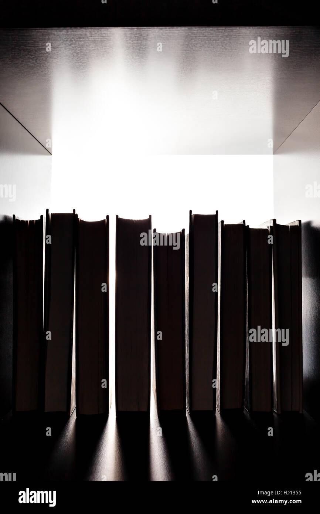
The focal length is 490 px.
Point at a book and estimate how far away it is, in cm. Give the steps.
Pixel: (60, 312)
Endpoints: (58, 411), (60, 213)
Apparent size = sqrt((60 - 58)^2 + (411 - 213)^2) = 198 px
Physical size ≈ 21.5 cm
Distance from the camera = focal length * physical size / apparent size = 490 * 21.5 / 198 = 53.2 cm
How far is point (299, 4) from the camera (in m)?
0.44
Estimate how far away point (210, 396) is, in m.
0.53
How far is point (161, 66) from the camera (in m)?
0.51
